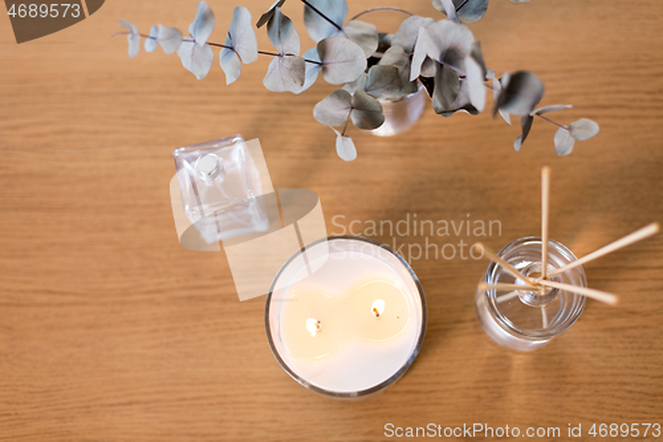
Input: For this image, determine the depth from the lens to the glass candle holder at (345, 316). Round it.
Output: 0.44 m
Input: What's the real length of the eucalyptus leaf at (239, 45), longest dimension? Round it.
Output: 0.04 m
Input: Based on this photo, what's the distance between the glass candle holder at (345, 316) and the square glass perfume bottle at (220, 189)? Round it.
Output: 0.13 m
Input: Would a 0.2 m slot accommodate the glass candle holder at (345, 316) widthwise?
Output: yes
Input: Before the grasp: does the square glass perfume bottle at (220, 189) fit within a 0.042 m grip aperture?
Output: no
